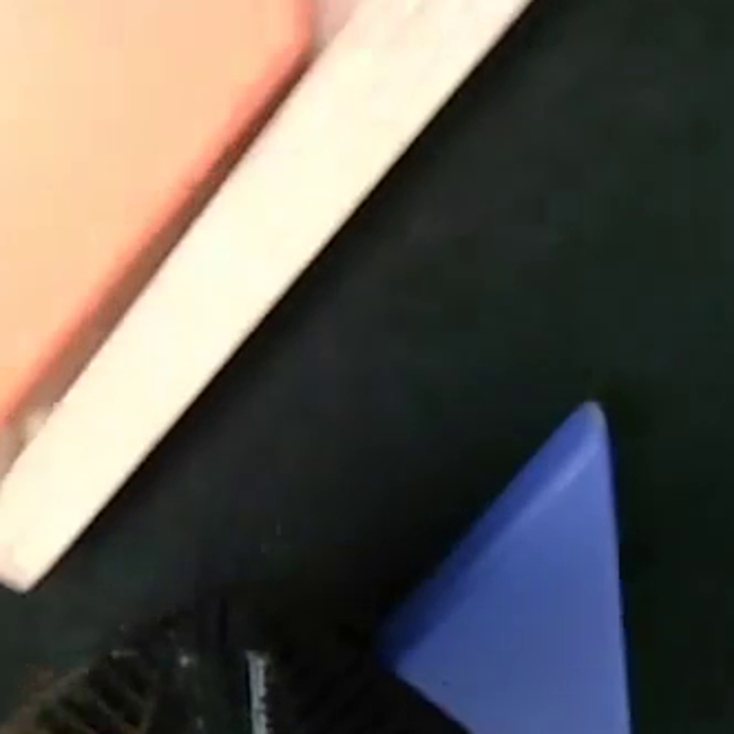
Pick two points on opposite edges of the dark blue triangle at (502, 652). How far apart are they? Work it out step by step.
True size ≈ 2.7 cm
Edges: (384, 661), (624, 644)
Size in the image = √((624 − 384)² + (661 − 644)²) = 241 px
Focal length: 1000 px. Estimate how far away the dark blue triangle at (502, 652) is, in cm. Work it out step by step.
Depth = focal length × true size / size in the image = 1000 × 2.7 / 241 = 11.2 cm
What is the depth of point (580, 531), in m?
0.106
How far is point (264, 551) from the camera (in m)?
0.115
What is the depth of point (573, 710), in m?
0.116
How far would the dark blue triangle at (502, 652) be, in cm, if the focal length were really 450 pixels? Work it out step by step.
Depth = focal length × true size / size in the image = 450 × 2.7 / 241 = 5.0 cm
